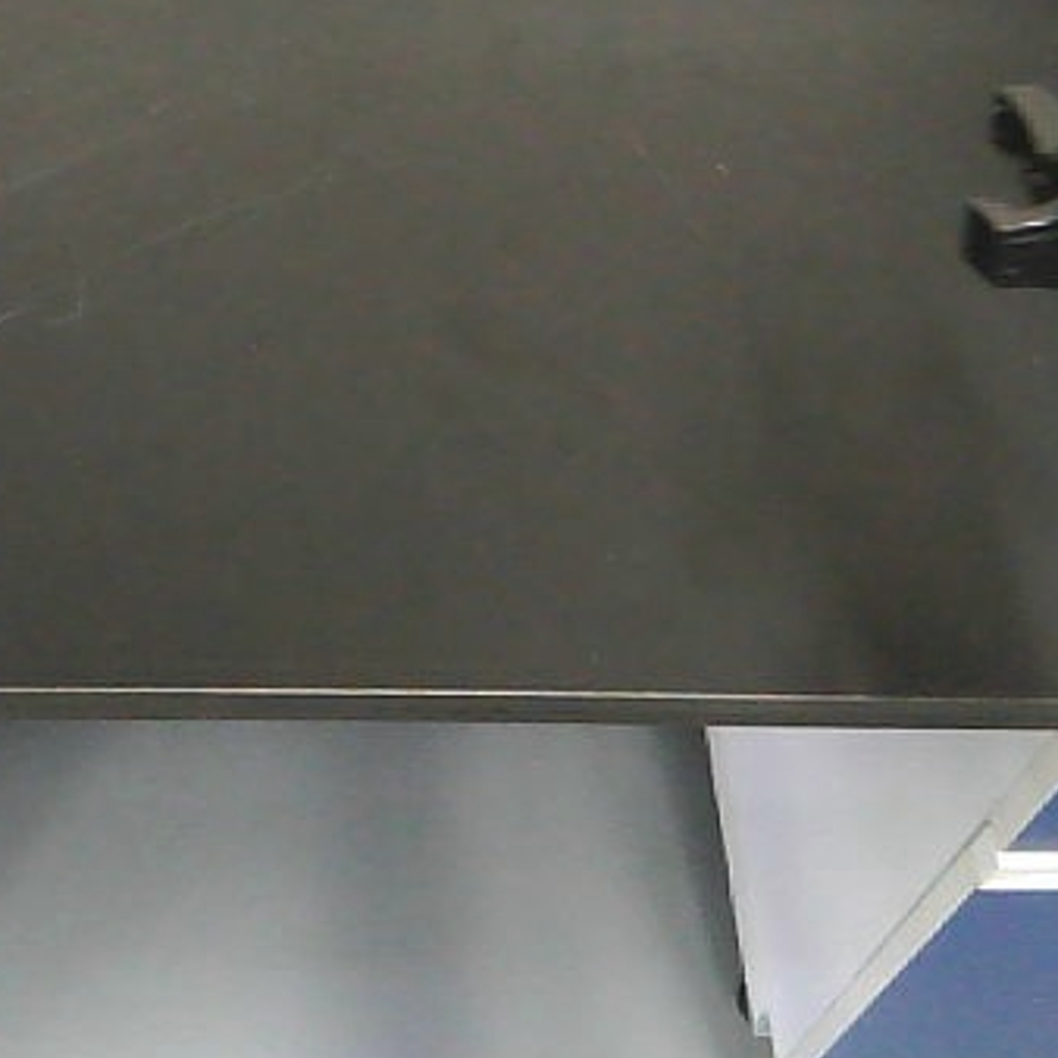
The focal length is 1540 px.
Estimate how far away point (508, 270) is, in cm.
68.9
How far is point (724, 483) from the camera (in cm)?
61.7
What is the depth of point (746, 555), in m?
0.601
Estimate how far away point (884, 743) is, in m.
0.896
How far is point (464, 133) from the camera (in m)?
0.746
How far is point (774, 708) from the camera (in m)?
0.564
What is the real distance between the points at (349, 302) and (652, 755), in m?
0.818
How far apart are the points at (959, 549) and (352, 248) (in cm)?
28.5
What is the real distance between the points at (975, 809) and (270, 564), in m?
0.410
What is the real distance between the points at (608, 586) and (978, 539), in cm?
14.6
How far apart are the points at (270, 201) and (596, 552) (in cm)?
23.2
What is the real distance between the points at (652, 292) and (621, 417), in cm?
7.2
